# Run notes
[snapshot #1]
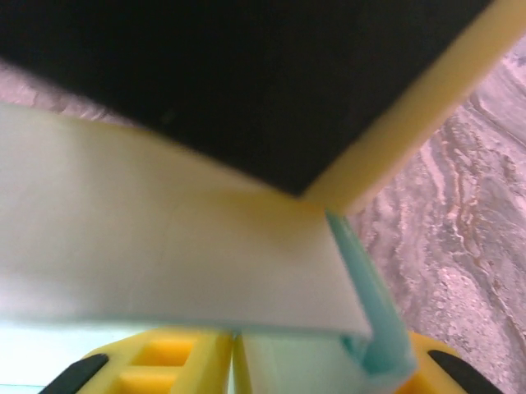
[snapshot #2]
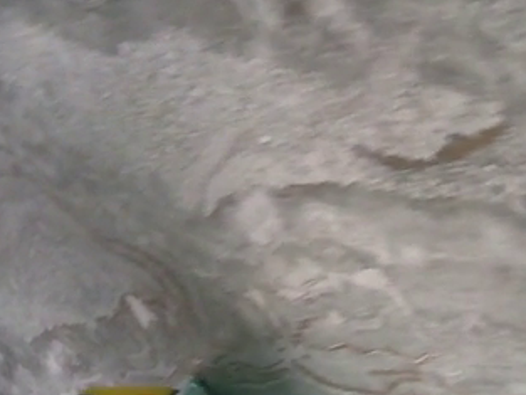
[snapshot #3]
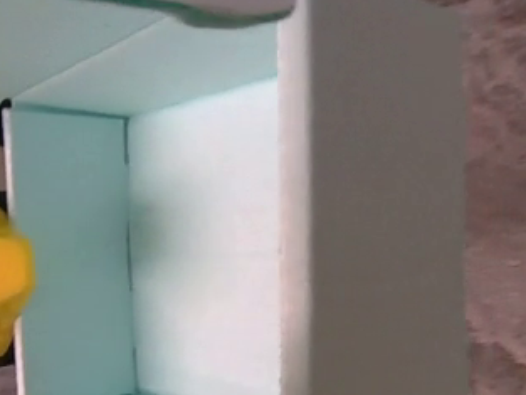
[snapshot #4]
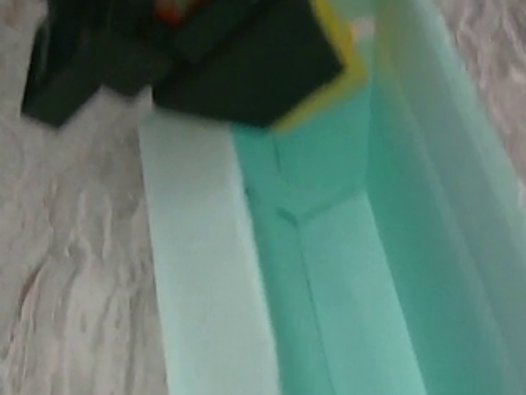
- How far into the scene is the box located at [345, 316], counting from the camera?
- 0.266 m
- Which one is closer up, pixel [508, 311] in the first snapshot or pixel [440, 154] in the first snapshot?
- pixel [508, 311] in the first snapshot
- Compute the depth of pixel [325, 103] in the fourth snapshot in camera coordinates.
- 0.232 m
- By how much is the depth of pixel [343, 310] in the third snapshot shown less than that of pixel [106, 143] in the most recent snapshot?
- 0.208 m
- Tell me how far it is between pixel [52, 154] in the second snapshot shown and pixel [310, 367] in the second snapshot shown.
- 0.144 m
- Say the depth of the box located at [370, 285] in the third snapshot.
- 0.097 m
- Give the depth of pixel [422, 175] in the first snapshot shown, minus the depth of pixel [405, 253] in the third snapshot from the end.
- 0.058 m
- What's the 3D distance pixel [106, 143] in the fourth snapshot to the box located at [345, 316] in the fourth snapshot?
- 0.130 m
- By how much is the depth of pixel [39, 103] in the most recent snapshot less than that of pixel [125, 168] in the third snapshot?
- 0.066 m
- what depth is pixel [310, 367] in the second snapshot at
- 0.222 m
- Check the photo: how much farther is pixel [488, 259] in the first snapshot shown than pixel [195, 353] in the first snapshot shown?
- 0.128 m
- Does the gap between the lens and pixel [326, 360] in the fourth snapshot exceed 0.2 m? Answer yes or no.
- yes
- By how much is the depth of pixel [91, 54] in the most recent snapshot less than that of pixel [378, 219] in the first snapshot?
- 0.029 m
